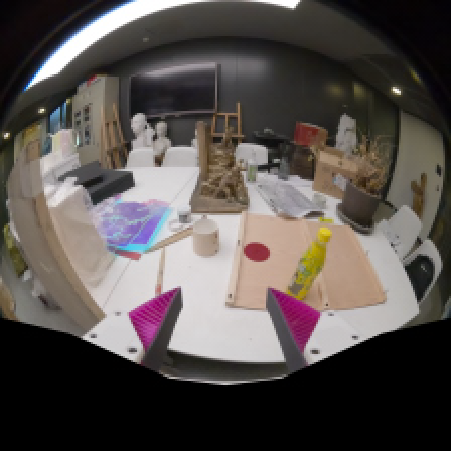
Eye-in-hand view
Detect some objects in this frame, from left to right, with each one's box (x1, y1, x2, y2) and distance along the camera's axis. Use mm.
black box: [58, 161, 103, 187], 835 mm
black box: [87, 169, 135, 205], 878 mm
white chair: [125, 147, 155, 169], 1831 mm
wall-mounted television: [129, 62, 217, 119], 1976 mm
white bust sculpture: [131, 113, 155, 149], 2146 mm
white bust sculpture: [153, 121, 171, 165], 2402 mm
white chair: [161, 147, 199, 167], 1688 mm
beige mug: [193, 215, 219, 256], 608 mm
wooden drawing board: [226, 211, 387, 310], 485 mm
white chair: [236, 143, 268, 165], 1899 mm
red disc: [244, 242, 270, 262], 593 mm
yellow bottle: [286, 228, 332, 300], 361 mm
cardboard box: [294, 123, 328, 149], 1893 mm
cardboard box: [312, 151, 358, 199], 950 mm
white bust sculpture: [336, 113, 356, 155], 1739 mm

